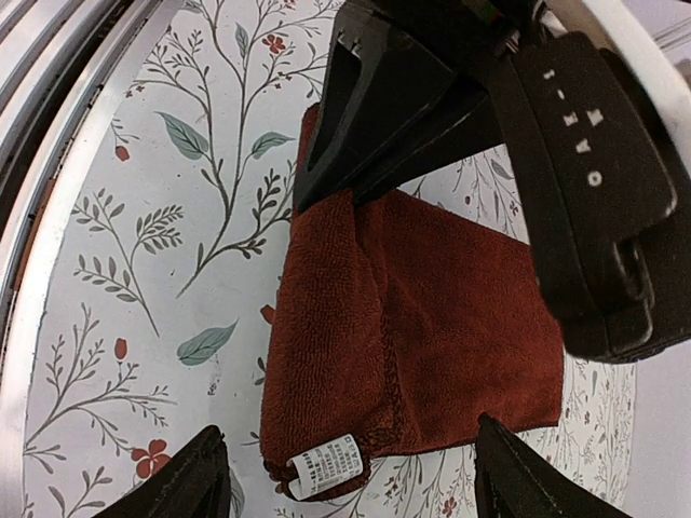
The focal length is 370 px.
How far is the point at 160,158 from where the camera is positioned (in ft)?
0.504

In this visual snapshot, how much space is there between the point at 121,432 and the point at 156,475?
3.09 inches

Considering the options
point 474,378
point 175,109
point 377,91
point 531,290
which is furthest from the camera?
point 531,290

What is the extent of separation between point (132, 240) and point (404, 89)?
0.411ft

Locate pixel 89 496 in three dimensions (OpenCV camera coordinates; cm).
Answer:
(-10.7, 10.0, 10.3)

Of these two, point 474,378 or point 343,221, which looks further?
point 474,378

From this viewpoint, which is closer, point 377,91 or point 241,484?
point 377,91

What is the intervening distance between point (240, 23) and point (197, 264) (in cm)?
15.7

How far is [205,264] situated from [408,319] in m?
0.108

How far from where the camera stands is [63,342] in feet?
0.377

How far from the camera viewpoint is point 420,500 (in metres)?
0.187

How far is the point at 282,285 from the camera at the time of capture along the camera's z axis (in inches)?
4.89

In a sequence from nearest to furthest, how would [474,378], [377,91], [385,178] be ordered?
[377,91]
[385,178]
[474,378]

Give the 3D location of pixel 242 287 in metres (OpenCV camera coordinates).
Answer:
(-0.048, 0.014, 0.164)

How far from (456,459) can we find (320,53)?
28.5cm

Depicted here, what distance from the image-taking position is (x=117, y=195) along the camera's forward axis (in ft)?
0.458

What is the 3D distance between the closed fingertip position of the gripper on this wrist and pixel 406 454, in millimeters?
116

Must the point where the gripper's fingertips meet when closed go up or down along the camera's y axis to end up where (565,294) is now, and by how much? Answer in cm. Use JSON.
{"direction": "up", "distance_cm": 4.8}

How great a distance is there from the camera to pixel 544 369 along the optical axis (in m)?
0.257

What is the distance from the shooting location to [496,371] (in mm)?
224

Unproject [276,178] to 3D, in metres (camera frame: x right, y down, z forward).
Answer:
(-0.036, -0.040, 0.185)

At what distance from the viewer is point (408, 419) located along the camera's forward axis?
0.177 metres

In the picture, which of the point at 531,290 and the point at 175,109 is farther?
the point at 531,290

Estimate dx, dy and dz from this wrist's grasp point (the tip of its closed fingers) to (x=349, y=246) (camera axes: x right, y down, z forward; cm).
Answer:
(-0.1, -5.6, 3.3)

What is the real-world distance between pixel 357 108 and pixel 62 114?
0.165m

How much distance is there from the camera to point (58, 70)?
14.0cm

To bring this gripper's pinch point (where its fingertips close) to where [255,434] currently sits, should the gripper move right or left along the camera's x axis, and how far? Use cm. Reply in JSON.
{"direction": "left", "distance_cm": 4.3}
